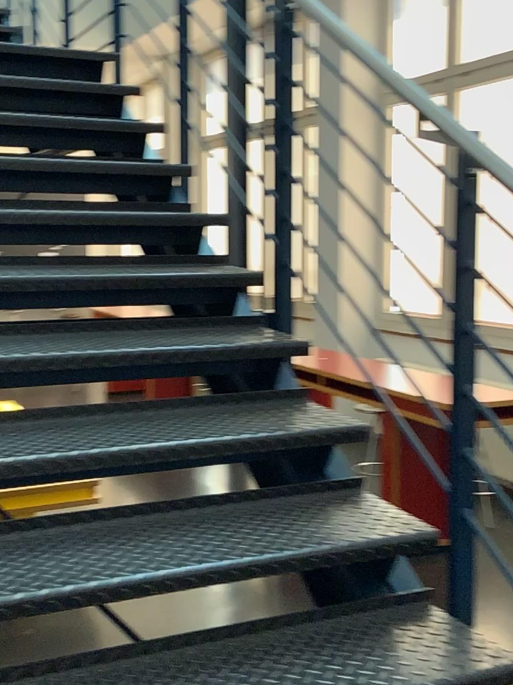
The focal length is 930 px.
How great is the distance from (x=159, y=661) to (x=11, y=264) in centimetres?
125

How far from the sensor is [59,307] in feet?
8.06

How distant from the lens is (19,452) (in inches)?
79.6

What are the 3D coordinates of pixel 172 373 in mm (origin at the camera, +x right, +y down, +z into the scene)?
(-212, 78, 2356)

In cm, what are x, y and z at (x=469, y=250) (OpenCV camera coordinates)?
(45, -19, 198)

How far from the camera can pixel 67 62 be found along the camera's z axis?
4.05m

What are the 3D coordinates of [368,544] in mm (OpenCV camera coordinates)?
(238, 425, 1984)

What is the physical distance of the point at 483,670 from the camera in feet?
5.94

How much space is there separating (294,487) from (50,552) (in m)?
0.68

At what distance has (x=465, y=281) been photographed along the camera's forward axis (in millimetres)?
1969

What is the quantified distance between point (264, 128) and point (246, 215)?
0.93 ft

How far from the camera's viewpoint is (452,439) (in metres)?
2.03

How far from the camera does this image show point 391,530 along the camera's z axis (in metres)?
2.06

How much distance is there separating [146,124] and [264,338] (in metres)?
1.69

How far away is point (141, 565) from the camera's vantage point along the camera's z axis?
69.7 inches

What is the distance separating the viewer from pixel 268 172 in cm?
293
